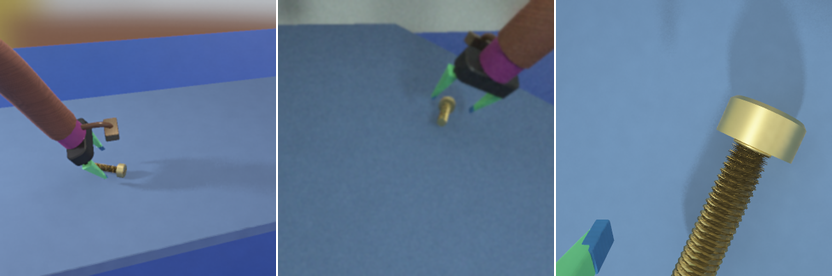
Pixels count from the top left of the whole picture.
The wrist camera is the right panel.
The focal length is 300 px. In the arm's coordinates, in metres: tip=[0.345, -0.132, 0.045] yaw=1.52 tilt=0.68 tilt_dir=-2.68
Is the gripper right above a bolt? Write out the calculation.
Bolt: at (731, 193)
Spot straight below the gripper: (757, 220)
Error right in the picture ≈ -0.005 m
Error up in the picture ≈ 0.014 m
Picture right, in the arm's axes = (cos(yaw), sin(yaw)) = (cos(1.52), sin(1.52)) = (0.051, 0.999)
Picture up, in the arm's axes = (-sin(yaw), cos(yaw)) = (-0.999, 0.051)
Move = error right · picture right + error up · picture up = -0.005 · (0.051, 0.999) + 0.014 · (-0.999, 0.051) = (-0.014, -0.004) m
New position = tip + move = (0.345, -0.132) + (-0.014, -0.004) = (0.331, -0.136) m
Distance to move = √((-0.014)² + (-0.004)²) = 0.015 m
Lined up (within 0.02 m)? 0.015 < 0.02, so yes
